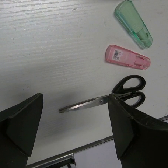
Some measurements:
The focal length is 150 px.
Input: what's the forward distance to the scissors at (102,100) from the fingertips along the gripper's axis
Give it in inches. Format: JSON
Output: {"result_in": 1.9}
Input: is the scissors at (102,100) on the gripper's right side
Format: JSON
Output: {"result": true}
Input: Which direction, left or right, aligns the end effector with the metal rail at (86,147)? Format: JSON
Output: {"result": "right"}
